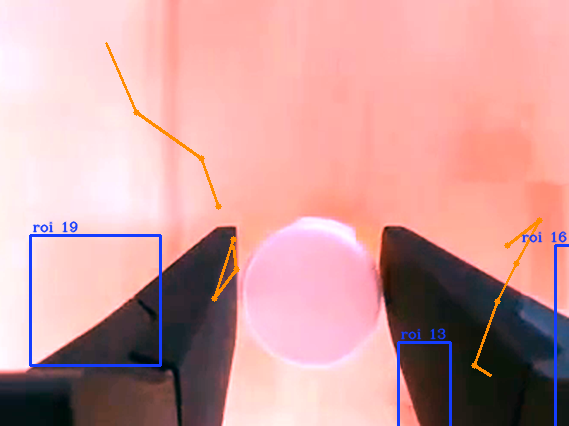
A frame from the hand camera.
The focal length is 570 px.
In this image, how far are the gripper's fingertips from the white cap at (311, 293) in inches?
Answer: 0.4 inches
